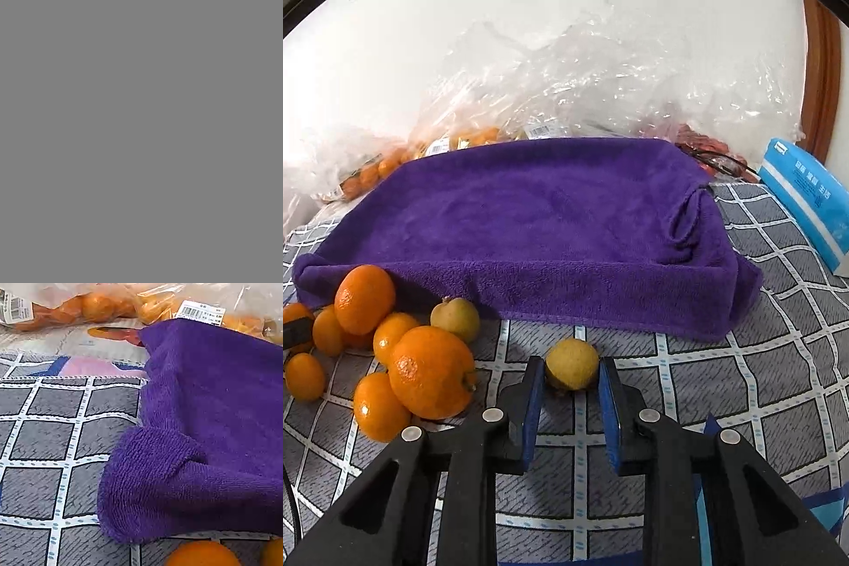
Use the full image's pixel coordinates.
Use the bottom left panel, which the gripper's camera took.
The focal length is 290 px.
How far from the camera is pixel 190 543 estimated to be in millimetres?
100

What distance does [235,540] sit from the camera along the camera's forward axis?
131mm

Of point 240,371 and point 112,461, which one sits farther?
point 240,371

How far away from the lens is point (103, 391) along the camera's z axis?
0.691ft

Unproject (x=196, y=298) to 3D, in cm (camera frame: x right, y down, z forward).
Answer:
(5.8, -16.1, 32.8)

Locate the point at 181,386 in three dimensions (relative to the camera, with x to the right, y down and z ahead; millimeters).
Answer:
(26, -25, 188)

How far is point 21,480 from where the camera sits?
14.7cm

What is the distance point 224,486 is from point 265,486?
0.021 m

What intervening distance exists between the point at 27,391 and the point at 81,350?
0.077 meters

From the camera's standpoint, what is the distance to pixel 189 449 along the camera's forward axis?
0.122m

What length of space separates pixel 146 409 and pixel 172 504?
0.061m

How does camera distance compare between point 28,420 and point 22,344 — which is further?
point 22,344

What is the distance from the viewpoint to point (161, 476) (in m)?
0.112

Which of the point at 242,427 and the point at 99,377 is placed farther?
the point at 99,377

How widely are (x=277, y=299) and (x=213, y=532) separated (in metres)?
0.323

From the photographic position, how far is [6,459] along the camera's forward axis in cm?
15.8

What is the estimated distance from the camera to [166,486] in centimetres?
11.2
